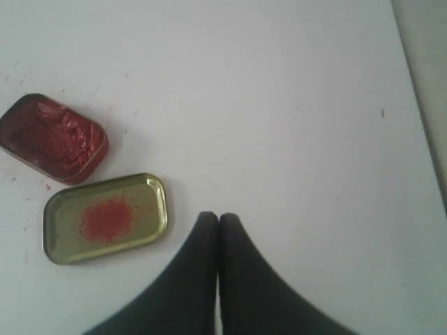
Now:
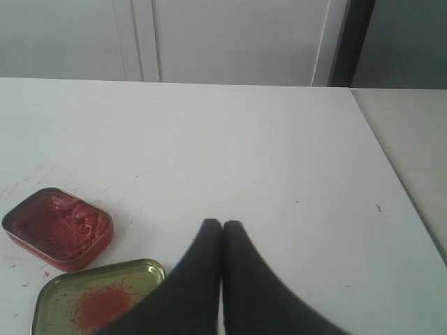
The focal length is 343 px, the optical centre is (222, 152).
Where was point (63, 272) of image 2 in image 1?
[64, 186]
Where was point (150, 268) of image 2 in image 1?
[149, 181]
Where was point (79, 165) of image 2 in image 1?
[61, 61]
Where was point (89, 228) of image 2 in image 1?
[83, 139]
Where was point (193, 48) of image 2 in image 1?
out of view
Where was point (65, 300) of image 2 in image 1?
[70, 213]
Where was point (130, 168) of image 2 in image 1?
[118, 66]
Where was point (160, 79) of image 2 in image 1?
out of view
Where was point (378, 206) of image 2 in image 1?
[381, 109]
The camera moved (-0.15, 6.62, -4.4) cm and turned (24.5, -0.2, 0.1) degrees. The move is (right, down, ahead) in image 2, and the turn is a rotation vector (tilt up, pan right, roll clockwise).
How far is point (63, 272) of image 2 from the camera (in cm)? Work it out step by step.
Match in image 1: (64, 186)
Lens distortion: small
With the camera's turn undone = (64, 186) rotated by (-24.5, 0.2, -0.1) degrees = (42, 351)
Shift in y = 351 - 272 = 79 px
Pixels from centre = 351 - 152 = 199 px
Depth = (focal length × move down - pixels from centre × move ahead) / shift = (343 × 6.62 - 199 × (-4.4)) / 79 = (2270.66 - (-875.6)) / 79 = 3146.26 / 79 = 39.8 cm
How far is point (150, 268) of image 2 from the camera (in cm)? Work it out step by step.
Match in image 1: (149, 181)
Lens distortion: small
With the camera's turn undone = (149, 181) rotated by (-24.5, 0.2, -0.1) degrees = (140, 345)
Shift in y = 345 - 268 = 77 px
Pixels from centre = 345 - 152 = 193 px
Depth = (focal length × move down - pixels from centre × move ahead) / shift = (343 × 6.62 - 193 × (-4.4)) / 77 = (2270.66 - (-849.2)) / 77 = 3119.86 / 77 = 40.5 cm
